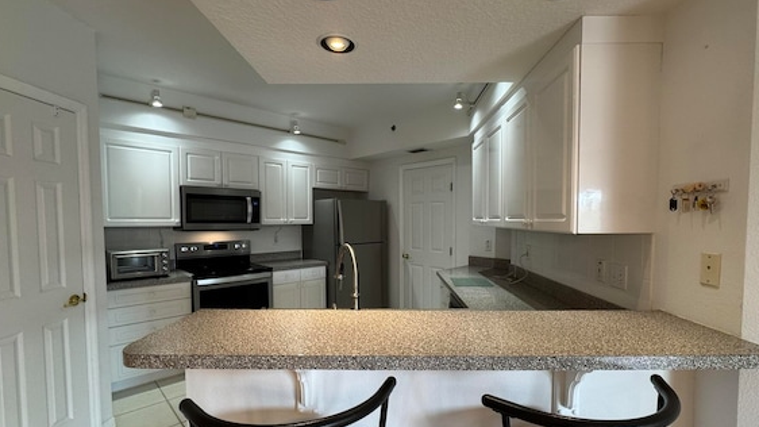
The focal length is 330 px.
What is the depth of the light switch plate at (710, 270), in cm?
105.1
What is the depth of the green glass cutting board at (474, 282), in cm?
259.1
